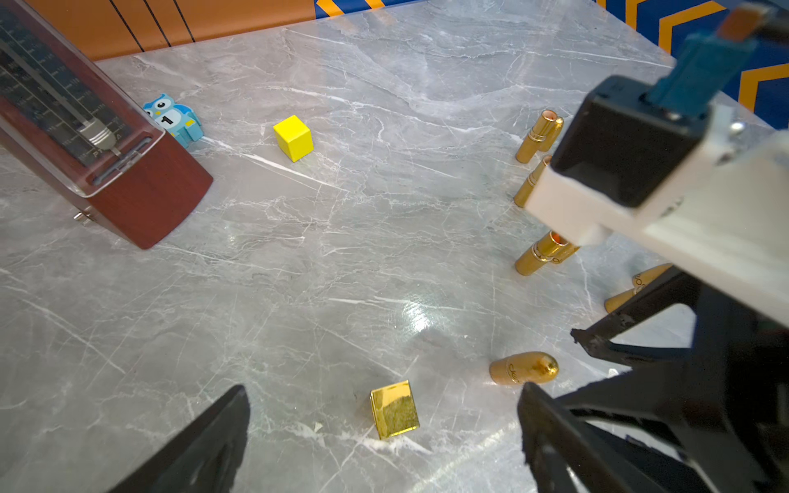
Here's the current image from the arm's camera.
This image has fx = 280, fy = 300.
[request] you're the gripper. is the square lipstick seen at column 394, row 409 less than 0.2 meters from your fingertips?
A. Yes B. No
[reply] A
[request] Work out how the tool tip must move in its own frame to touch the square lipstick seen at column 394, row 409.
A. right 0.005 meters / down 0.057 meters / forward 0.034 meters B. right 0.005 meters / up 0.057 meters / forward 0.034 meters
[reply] A
